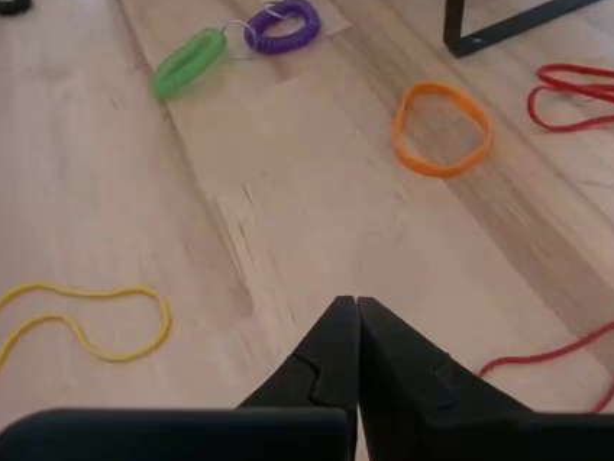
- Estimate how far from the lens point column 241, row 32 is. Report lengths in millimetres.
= 332
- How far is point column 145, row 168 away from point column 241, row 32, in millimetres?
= 129
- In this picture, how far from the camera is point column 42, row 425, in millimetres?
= 34
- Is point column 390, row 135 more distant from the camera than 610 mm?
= no
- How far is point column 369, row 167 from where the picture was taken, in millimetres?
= 247
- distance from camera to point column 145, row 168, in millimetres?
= 272
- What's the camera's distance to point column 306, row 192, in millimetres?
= 244
